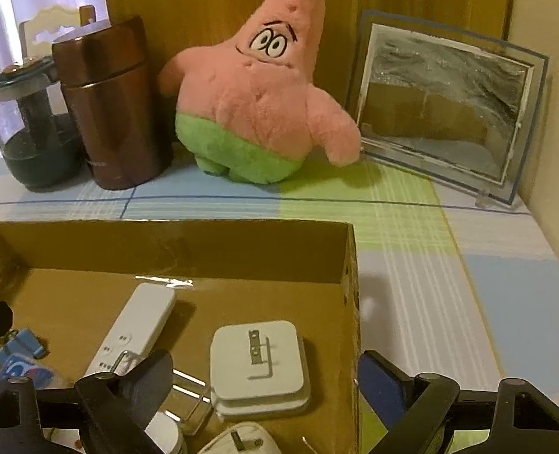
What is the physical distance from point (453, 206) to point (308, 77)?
0.668ft

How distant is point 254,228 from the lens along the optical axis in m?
0.289

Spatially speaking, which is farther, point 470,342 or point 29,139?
point 29,139

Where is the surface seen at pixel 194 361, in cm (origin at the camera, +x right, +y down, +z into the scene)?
(-6.1, 9.6, 26.6)

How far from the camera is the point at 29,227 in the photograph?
304mm

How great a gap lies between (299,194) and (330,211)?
0.041 meters

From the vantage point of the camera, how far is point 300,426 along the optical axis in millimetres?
226

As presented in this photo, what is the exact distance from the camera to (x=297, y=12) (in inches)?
14.18

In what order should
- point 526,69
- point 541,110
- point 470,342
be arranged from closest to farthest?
point 470,342 < point 526,69 < point 541,110

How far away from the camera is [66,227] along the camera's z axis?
30.1 cm

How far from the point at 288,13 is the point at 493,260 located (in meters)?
0.315

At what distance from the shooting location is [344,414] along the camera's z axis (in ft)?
0.728

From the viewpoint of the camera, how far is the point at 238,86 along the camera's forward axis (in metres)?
0.353

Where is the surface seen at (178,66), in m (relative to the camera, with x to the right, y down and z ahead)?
(-0.112, -0.186, 0.413)

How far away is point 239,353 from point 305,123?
233 millimetres

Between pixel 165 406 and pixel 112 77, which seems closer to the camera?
pixel 165 406

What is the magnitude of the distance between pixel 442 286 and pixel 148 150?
347 mm

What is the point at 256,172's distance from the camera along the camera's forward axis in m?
0.401

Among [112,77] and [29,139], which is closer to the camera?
[112,77]

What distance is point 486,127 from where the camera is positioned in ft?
1.220

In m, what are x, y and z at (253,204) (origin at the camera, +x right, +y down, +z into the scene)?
(-0.026, -0.023, 0.405)

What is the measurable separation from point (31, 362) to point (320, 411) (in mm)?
206

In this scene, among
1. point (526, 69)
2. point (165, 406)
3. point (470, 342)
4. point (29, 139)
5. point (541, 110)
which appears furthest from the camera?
point (29, 139)
